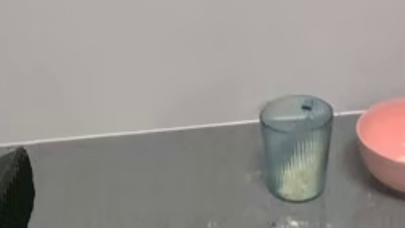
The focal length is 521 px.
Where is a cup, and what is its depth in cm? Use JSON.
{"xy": [296, 148], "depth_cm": 59.4}
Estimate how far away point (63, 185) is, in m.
0.751
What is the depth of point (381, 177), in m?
0.607
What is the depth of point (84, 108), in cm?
82.2
